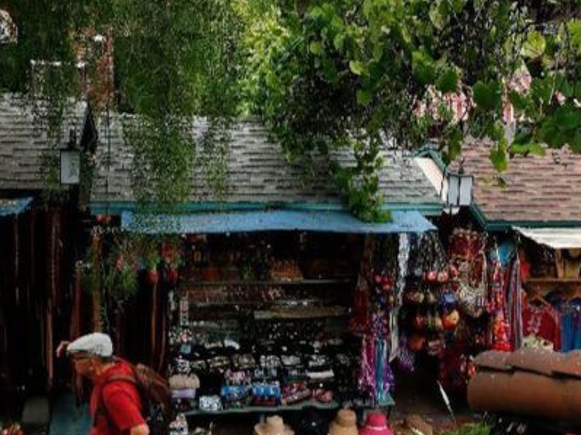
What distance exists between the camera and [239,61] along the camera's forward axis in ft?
9.00

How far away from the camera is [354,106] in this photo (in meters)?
6.90

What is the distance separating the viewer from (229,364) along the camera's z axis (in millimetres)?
7836

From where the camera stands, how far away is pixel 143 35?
210 cm

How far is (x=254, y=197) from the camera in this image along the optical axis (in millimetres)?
7081

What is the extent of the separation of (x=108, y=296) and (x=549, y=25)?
4.55m

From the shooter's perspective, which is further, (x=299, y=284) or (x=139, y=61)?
(x=299, y=284)

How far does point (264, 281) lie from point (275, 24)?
249 centimetres

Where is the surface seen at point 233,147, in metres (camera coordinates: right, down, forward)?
(-0.54, -0.67, 7.73)

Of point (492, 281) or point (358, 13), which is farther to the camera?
point (492, 281)

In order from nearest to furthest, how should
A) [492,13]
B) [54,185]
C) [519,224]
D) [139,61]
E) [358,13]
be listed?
[139,61] → [54,185] → [492,13] → [358,13] → [519,224]

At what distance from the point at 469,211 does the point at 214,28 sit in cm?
616

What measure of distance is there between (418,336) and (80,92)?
19.8 feet

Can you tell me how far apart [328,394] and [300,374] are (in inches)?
13.5

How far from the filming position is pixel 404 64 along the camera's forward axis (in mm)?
4780

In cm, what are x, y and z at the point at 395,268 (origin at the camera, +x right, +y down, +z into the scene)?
(102, 49, 760)

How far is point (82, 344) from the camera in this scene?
16.9 ft

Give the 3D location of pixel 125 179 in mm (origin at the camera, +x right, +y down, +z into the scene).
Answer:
(-1384, -317, 6866)

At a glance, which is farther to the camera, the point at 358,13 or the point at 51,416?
the point at 51,416

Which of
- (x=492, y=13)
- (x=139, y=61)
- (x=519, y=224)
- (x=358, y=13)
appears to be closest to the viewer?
(x=139, y=61)

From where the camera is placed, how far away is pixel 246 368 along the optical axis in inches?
307

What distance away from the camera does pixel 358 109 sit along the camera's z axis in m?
6.90

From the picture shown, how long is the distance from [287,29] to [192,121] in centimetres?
489
